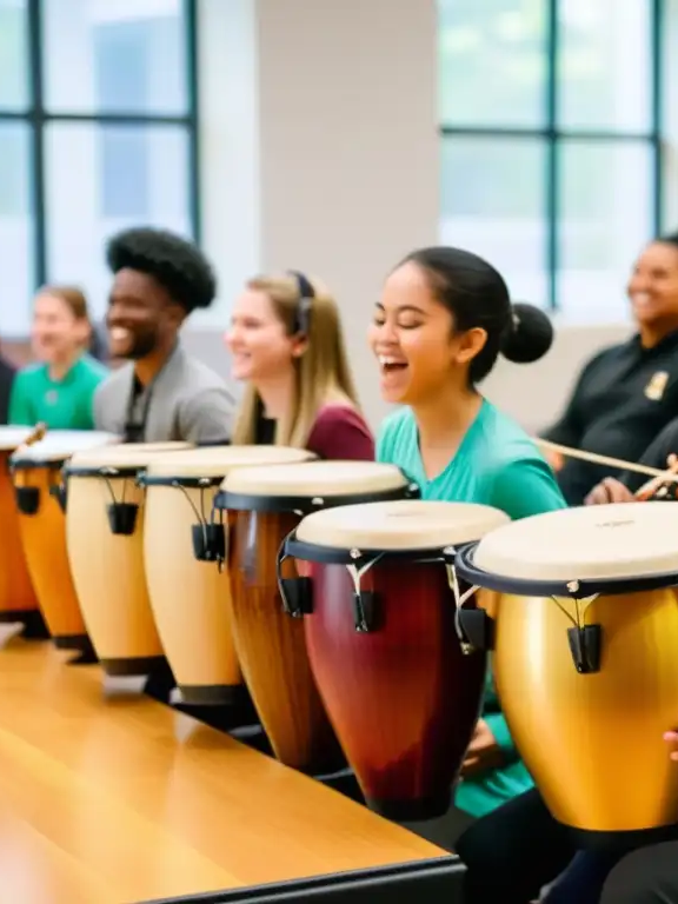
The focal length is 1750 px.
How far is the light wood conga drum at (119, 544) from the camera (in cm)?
297.1
